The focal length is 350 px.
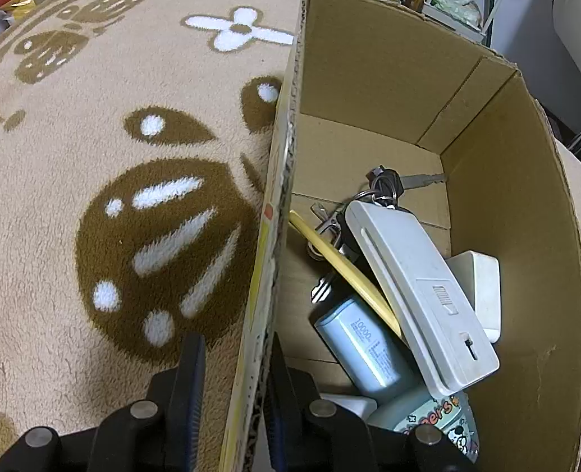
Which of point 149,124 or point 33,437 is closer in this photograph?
point 33,437

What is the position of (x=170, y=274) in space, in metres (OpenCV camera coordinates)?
(-0.065, 0.021, 0.181)

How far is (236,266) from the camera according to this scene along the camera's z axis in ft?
0.627

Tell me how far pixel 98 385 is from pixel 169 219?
4.06 inches

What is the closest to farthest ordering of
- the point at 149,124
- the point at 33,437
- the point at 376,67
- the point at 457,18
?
the point at 33,437, the point at 376,67, the point at 149,124, the point at 457,18

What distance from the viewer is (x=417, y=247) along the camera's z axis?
0.176 meters

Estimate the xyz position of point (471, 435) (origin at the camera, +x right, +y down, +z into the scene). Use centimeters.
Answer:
(9.3, 9.2, 13.1)

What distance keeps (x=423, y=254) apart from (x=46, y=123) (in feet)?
0.891

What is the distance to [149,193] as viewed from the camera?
19.6 cm

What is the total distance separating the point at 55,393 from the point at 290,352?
132mm

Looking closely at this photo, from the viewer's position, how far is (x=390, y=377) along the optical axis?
159mm

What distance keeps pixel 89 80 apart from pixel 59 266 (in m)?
0.166

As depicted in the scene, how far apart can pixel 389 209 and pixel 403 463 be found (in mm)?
149

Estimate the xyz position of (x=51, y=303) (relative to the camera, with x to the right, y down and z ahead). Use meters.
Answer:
(-0.132, 0.037, 0.157)

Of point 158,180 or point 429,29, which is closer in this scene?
point 429,29

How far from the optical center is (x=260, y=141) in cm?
22.9

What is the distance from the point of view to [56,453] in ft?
0.168

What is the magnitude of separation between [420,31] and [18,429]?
0.320 meters

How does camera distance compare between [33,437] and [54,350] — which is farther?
[54,350]

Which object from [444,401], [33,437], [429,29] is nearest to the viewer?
[33,437]

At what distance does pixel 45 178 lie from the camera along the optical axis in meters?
0.186

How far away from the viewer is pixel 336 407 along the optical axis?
7.8 cm

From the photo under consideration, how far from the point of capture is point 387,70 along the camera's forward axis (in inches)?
7.74
